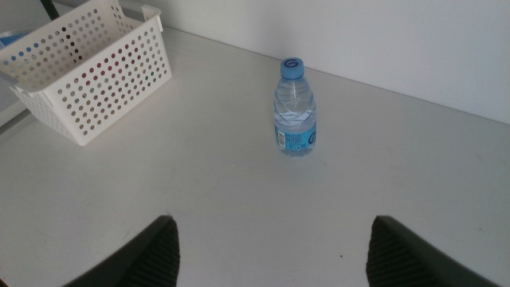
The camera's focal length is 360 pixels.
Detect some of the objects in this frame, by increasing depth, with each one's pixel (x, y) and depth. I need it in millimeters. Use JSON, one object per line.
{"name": "clear plastic water bottle", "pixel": [294, 106], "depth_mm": 508}
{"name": "white plastic basket", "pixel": [80, 72], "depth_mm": 576}

